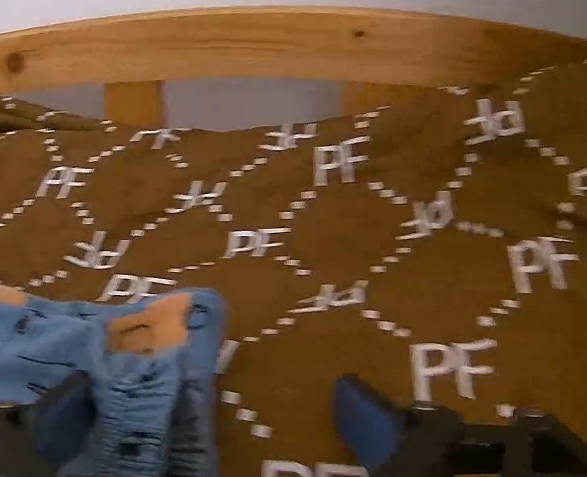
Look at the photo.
How much is the distance from the wooden bed rail near 210,50 to the spot at pixel 193,418, in cm? 30.3 centimeters.
How far into the scene is the wooden bed rail near 210,50, counting from the camera, in cm? 36.2 centimeters.
distance from the spot at pixel 246,329 to the gathered elastic waistband near 143,423, in cm? 9.2 centimeters.
Quick check: how far is the spot at pixel 178,396 from the spot at pixel 138,322, in cm? 4.6 centimeters.
The gathered elastic waistband near 143,423 vs the spot at pixel 330,318, which is nearer the lens? The gathered elastic waistband near 143,423.
Distance between the spot at pixel 330,318 and the spot at pixel 450,18 please
[cm] 25.6 centimeters.
what depth is the spot at pixel 246,329 at
[cm] 21.5 centimeters.
Depth of the spot at pixel 450,18 from the viewer, in cm? 33.8 centimeters.
